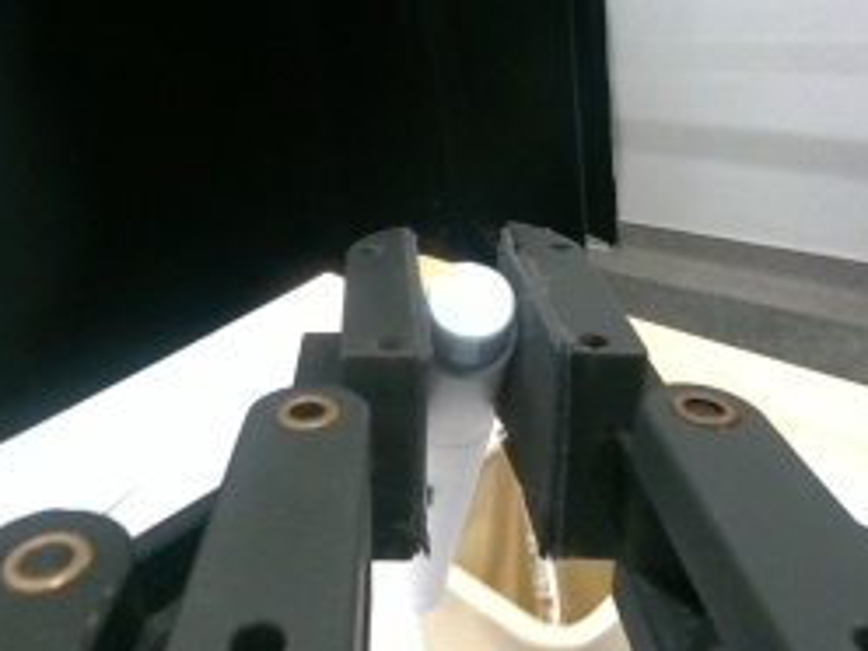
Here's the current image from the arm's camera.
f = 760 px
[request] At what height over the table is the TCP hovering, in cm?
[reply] 25.0
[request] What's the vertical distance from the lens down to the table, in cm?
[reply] 30.3
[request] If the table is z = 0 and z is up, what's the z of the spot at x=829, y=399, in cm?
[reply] 0.0
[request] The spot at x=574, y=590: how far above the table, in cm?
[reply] 6.7
